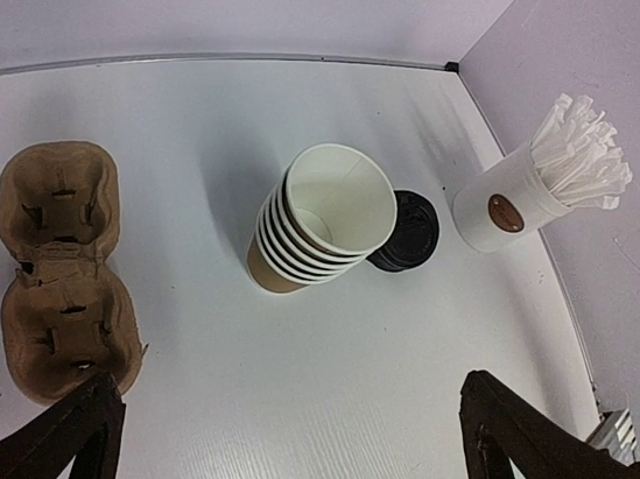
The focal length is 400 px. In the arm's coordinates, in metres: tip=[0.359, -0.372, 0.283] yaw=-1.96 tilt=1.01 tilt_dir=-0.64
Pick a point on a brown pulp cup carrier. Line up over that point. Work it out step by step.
Brown pulp cup carrier: at (68, 312)
Going straight down, the gripper lands at: (179, 395)
Error right in the picture ~ -0.104 m
Error up in the picture ~ 0.055 m
Picture right, in the arm's axes = (cos(yaw), sin(yaw)) = (cos(-1.96), sin(-1.96)) = (-0.379, -0.925)
Picture up, in the arm's axes = (-sin(yaw), cos(yaw)) = (0.925, -0.379)
Move = error right * picture right + error up * picture up = -0.104 * (-0.379, -0.925) + 0.055 * (0.925, -0.379) = (0.090, 0.075) m
Goal = tip + move = (0.359, -0.372) + (0.090, 0.075) = (0.449, -0.297) m
Length of the move = sqrt(0.090**2 + 0.075**2) = 0.117 m
Lined up before the move (within 0.02 m)? 0.117 >= 0.02, so no
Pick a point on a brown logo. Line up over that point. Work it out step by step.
Brown logo: at (504, 213)
Going straight down, the gripper lands at: (179, 395)
Error right in the picture ~ 0.349 m
Error up in the picture ~ 0.203 m
Picture right, in the arm's axes = (cos(yaw), sin(yaw)) = (cos(-1.96), sin(-1.96)) = (-0.379, -0.925)
Picture up, in the arm's axes = (-sin(yaw), cos(yaw)) = (0.925, -0.379)
Move = error right * picture right + error up * picture up = 0.349 * (-0.379, -0.925) + 0.203 * (0.925, -0.379) = (0.056, -0.400) m
Goal = tip + move = (0.359, -0.372) + (0.056, -0.400) = (0.415, -0.772) m
Length of the move = sqrt(0.056**2 + (-0.400)**2) = 0.404 m
Lined up before the move (within 0.02 m)? 0.404 >= 0.02, so no
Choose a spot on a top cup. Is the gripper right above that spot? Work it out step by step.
Top cup: at (340, 199)
Going straight down, the gripper lands at: (179, 395)
Error right in the picture ~ 0.103 m
Error up in the picture ~ 0.160 m
Picture right, in the arm's axes = (cos(yaw), sin(yaw)) = (cos(-1.96), sin(-1.96)) = (-0.379, -0.925)
Picture up, in the arm's axes = (-sin(yaw), cos(yaw)) = (0.925, -0.379)
Move = error right * picture right + error up * picture up = 0.103 * (-0.379, -0.925) + 0.160 * (0.925, -0.379) = (0.109, -0.156) m
Goal = tip + move = (0.359, -0.372) + (0.109, -0.156) = (0.468, -0.528) m
Length of the move = sqrt(0.109**2 + (-0.156)**2) = 0.190 m
Lined up (within 0.02 m)? 0.190 >= 0.02, so no
